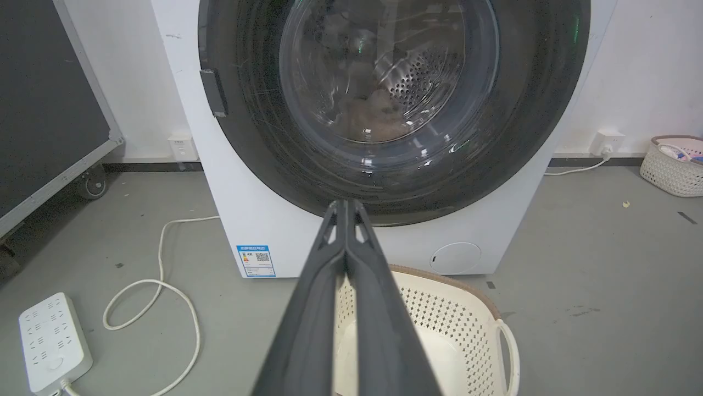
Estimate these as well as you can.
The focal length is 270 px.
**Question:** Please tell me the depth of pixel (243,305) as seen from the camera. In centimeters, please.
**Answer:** 61.8 centimeters

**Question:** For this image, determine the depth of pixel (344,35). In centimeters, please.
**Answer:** 38.3 centimeters

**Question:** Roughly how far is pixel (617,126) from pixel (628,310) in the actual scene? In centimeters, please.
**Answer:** 79.3 centimeters

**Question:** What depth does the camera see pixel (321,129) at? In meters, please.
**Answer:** 0.455 meters

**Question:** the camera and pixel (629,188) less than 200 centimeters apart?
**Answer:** yes

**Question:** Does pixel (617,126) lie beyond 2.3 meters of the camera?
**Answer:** no

